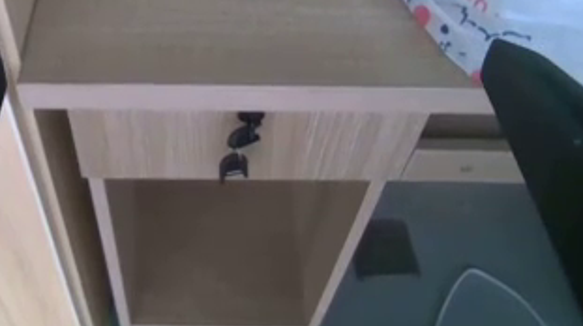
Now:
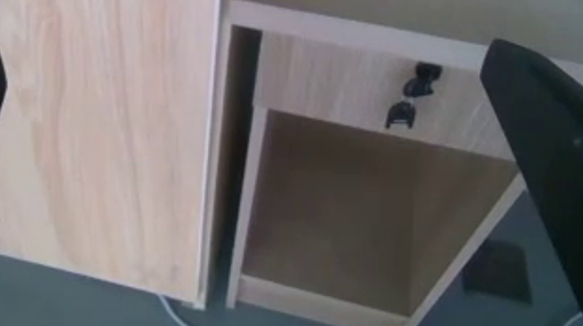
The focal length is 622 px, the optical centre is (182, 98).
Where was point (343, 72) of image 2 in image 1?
[165, 131]
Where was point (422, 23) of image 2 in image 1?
[231, 71]
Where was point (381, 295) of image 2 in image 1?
[276, 310]
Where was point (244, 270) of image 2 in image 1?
[134, 321]
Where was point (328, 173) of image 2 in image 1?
[204, 193]
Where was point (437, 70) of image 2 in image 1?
[259, 116]
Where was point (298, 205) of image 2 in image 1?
[179, 235]
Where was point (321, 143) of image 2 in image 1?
hidden
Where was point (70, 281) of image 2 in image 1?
out of view
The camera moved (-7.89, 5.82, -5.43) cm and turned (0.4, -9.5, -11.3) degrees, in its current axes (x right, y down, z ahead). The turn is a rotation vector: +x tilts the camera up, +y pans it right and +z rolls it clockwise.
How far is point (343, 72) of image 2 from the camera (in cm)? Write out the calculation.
In image 1: (165, 131)
Lens distortion: small
Corrected for the turn = (165, 131) rotated by (-0.4, 9.5, 11.3) degrees = (261, 142)
Parallax in x = 261 - 343 = -82 px
Pixels from centre = 261 - 182 = 79 px
Depth = (focal length * move right - pixels from centre * move ahead) / parallax = (622 * (-7.89) - 79 * (-5.43)) / (-82) = (-4907.58 - (-428.97)) / (-82) = -4478.61 / (-82) = 54.6 cm
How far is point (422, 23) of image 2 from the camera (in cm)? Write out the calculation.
In image 1: (231, 71)
Lens distortion: small
Corrected for the turn = (231, 71) rotated by (-0.4, 9.5, 11.3) degrees = (341, 95)
Parallax in x = 341 - 422 = -81 px
Pixels from centre = 341 - 182 = 159 px
Depth = (focal length * move right - pixels from centre * move ahead) / parallax = (622 * (-7.89) - 159 * (-5.43)) / (-81) = (-4907.58 - (-863.37)) / (-81) = -4044.21 / (-81) = 49.9 cm
